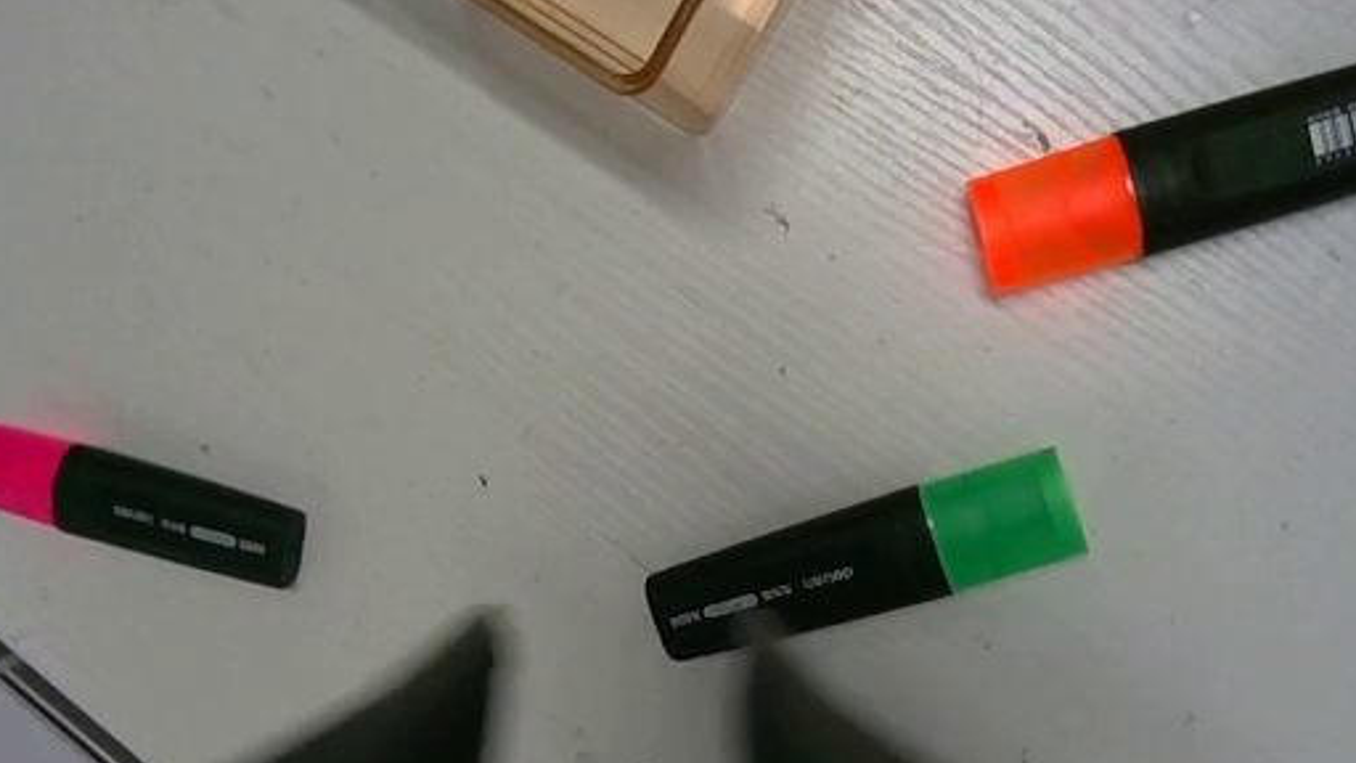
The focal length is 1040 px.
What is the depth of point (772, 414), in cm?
25.9
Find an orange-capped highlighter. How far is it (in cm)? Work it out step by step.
Pixel: (1235, 165)
Edge pixels: (1230, 102), (1265, 218)
Span in the image = sqrt((1265 - 1230)**2 + (218 - 102)**2) = 121 px
True span ~ 2.5 cm
Depth = focal length * true span / span in the image = 1040 * 2.5 / 121 = 21.5 cm
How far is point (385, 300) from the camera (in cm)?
27.9
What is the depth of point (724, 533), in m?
0.267
